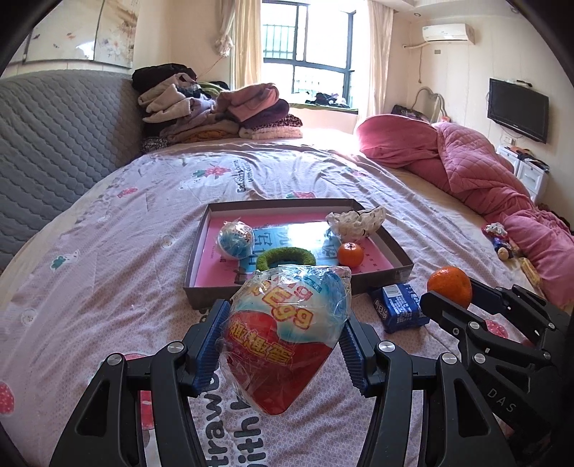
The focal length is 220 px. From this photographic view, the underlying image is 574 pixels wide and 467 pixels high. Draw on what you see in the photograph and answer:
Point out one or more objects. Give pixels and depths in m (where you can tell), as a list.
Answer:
- smaller wrapped egg (234,239): 0.280 m
- shallow cardboard box (391,248): 0.326 m
- bed (117,258): 0.293 m
- large toy egg (287,338): 0.077 m
- green fuzzy ring (287,257)
- blue packet (400,306): 0.222 m

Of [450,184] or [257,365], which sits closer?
[257,365]

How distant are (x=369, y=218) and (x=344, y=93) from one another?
365.8 cm

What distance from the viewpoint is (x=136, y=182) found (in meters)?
0.555

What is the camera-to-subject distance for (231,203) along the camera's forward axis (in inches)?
16.21

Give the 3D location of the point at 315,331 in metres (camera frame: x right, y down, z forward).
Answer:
(0.012, 0.032, 0.079)

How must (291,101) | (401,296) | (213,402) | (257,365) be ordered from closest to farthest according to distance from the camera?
(257,365) → (213,402) → (401,296) → (291,101)

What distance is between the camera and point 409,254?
1.119 ft

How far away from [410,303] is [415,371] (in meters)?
0.192

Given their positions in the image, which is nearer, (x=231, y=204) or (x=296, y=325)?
(x=296, y=325)

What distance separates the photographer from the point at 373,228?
34.5 cm

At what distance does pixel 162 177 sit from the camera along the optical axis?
0.582 m

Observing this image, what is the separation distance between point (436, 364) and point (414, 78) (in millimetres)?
3740

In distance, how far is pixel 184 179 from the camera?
1.848ft

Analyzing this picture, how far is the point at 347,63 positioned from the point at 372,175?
11.045ft

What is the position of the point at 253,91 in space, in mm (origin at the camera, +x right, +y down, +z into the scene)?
(-171, -872, 1023)

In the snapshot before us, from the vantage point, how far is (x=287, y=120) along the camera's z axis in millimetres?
1183

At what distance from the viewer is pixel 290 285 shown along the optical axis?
90mm
